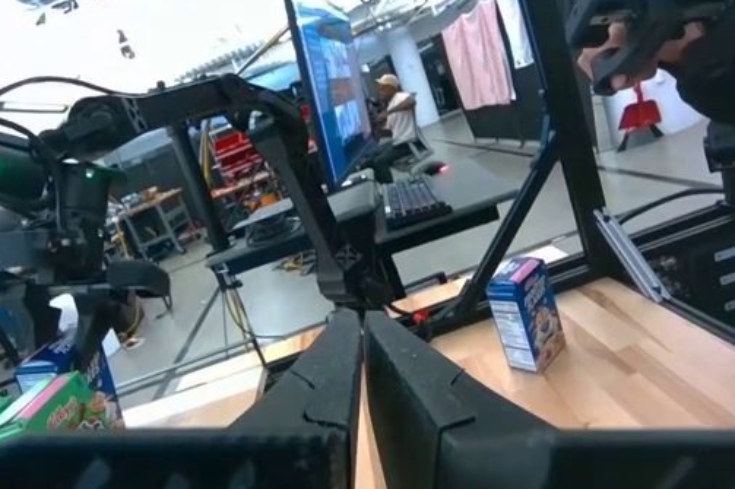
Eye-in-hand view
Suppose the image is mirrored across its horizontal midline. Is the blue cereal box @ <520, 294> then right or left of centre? Right.
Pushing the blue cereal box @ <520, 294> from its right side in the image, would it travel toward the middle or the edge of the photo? The middle.
